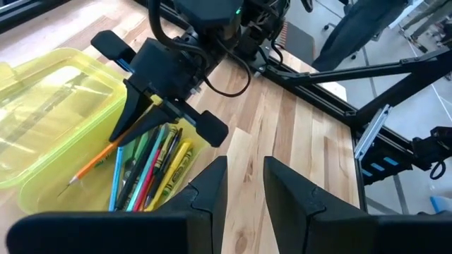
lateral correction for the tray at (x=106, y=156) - left
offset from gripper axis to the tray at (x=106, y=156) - left by 0.179 meters / down by 0.089 meters
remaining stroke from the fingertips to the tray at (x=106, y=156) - 0.185 meters
